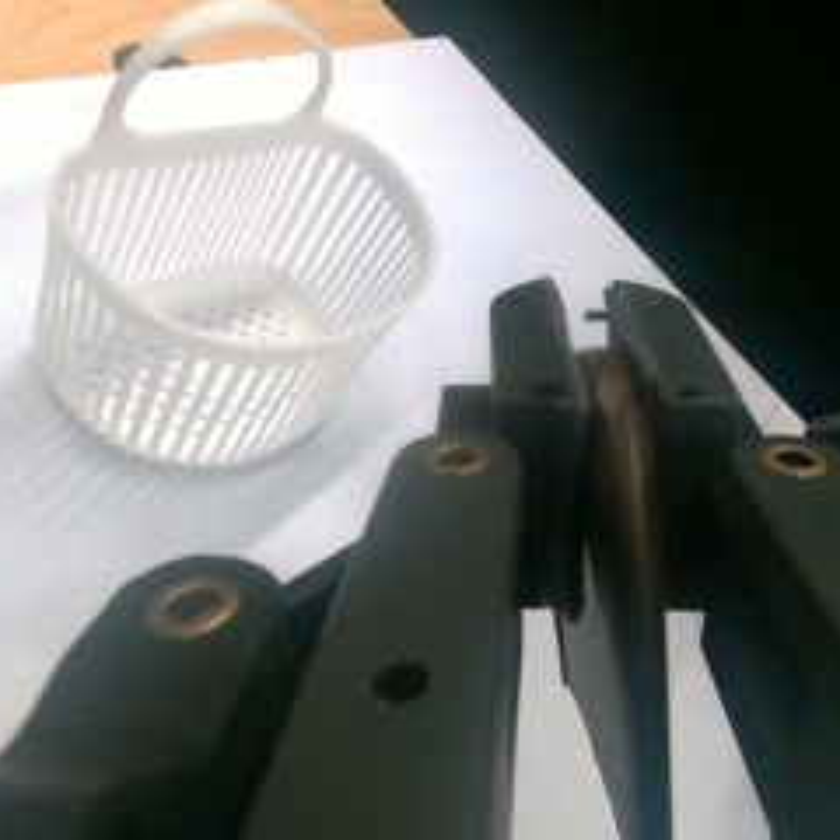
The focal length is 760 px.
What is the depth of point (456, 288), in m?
0.445
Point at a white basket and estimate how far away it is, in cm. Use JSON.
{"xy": [239, 236], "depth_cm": 33.3}
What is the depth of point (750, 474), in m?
0.078
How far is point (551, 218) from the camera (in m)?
0.546
